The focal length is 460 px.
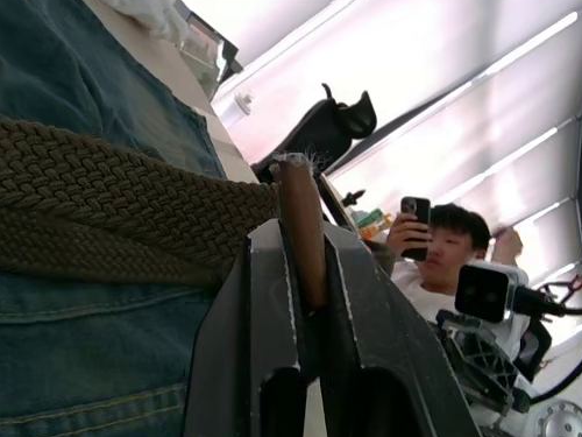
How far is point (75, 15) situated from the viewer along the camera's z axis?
39.2 centimetres

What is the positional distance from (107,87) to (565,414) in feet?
1.543

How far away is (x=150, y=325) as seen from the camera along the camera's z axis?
0.702 feet

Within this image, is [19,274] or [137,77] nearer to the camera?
[19,274]

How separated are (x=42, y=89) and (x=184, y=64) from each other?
0.520 meters

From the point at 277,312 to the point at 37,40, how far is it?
29.7 centimetres

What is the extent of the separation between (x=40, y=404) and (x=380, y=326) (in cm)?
13.1

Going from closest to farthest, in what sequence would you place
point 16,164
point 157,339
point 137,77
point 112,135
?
point 16,164, point 157,339, point 112,135, point 137,77

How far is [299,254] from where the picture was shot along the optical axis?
7.6 centimetres

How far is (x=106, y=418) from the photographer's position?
0.543 feet

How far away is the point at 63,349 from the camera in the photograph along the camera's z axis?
0.163 m

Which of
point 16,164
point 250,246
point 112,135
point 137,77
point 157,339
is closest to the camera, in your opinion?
point 250,246

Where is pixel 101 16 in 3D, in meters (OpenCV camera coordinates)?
(-0.206, -0.220, 0.480)

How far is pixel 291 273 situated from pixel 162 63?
2.009 ft

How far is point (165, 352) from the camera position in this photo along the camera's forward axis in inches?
8.43

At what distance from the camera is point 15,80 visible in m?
0.241

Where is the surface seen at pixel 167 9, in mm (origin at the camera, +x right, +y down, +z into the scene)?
(-165, -278, 593)

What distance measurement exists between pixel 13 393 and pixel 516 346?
0.323m

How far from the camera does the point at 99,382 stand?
0.560ft

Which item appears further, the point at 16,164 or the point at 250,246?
the point at 16,164

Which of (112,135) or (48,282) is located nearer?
(48,282)

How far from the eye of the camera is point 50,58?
28.0 cm

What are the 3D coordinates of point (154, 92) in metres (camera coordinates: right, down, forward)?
(-0.147, -0.135, 0.481)
